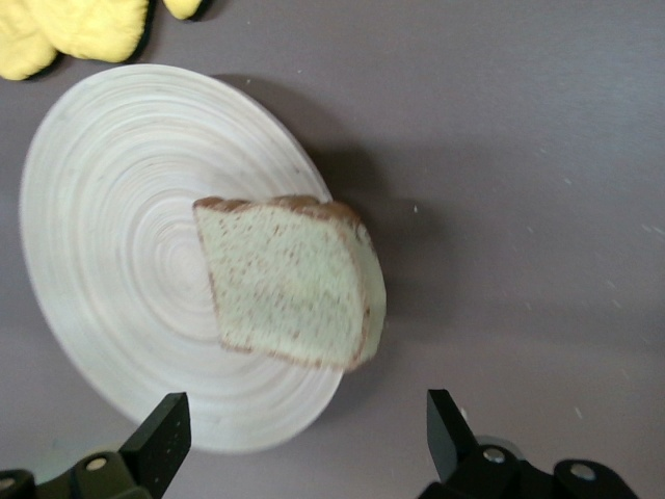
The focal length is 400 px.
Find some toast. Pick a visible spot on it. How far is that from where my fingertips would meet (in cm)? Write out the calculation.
Where the fingertips would meet: pixel (308, 397), depth: about 16.4 cm
Toast: pixel (292, 282), depth: about 25.4 cm
Ahead = object depth - fingertip depth = 25.4 - 16.4 = 9.0 cm
Right of the fingertips: about -1.6 cm
Down from the fingertips: about -4.0 cm
Total distance = sqrt(ahead^2 + right^2 + down^2) = sqrt(9.0^2 + (-1.6)^2 + (-4.0)^2) = 10.0 cm
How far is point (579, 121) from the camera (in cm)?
22.4
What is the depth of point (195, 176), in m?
0.299
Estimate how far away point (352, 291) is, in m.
0.231
